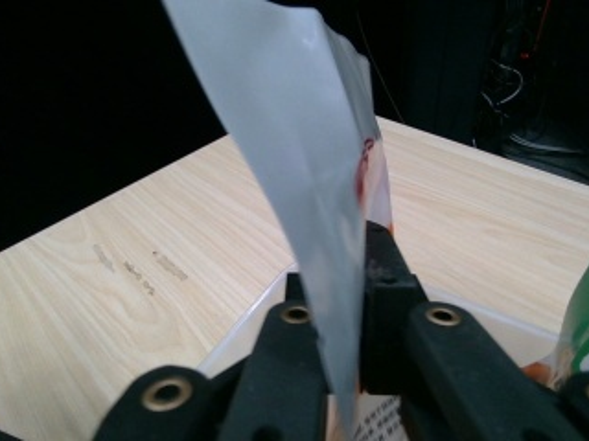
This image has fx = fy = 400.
Q1. From the camera, how far is the surface at (578, 24)?
A1. From the viewpoint of this photo, the surface at (578, 24) is 126.4 cm away.

Q2. Can you see whether the surface at (532, 157) or the surface at (442, 179) is farther from the camera?
A2. When the surface at (532, 157) and the surface at (442, 179) are compared by camera distance, the farther is the surface at (532, 157).

Q3. Which one is less deep in the scene, the surface at (205, 309) or the surface at (499, 113)?
A3. Between the surface at (205, 309) and the surface at (499, 113), the lens is nearest to the surface at (205, 309).

Q4. How far is the surface at (407, 129) away from the surface at (205, 309)?
A4. The Euclidean distance from the surface at (407, 129) to the surface at (205, 309) measures 30.9 cm.

